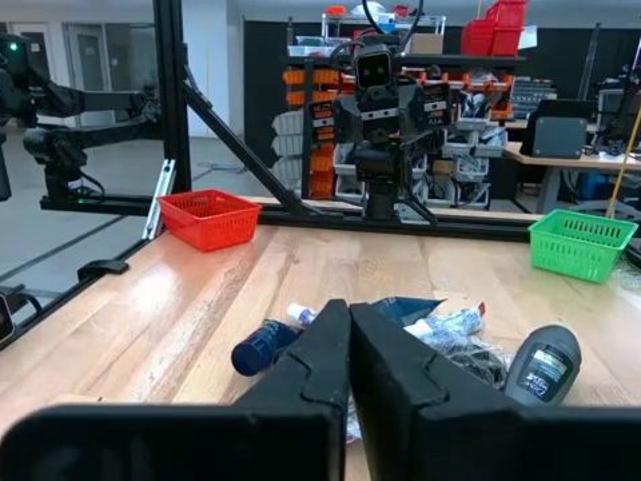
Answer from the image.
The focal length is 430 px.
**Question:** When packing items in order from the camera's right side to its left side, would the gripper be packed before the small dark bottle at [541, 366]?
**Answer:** no

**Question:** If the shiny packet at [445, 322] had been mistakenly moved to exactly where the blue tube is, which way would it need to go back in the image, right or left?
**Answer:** right

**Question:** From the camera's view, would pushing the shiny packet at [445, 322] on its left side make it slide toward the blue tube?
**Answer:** no

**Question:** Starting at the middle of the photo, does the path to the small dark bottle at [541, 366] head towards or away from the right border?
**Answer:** towards

